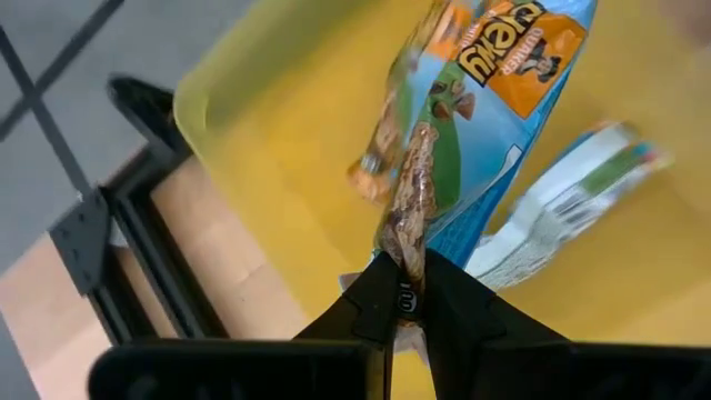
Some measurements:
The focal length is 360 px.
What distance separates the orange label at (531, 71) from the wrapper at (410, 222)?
6.0 cm
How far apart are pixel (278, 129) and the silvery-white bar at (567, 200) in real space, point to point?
18.7 cm
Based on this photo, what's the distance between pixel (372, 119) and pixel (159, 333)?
22.8 cm
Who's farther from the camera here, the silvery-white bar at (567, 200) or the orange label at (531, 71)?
The silvery-white bar
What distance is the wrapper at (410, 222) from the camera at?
9.4 cm
